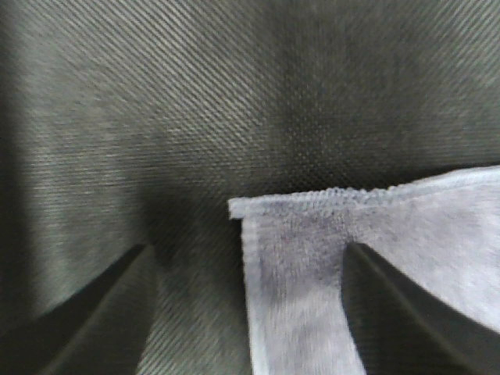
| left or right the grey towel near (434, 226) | Right. |
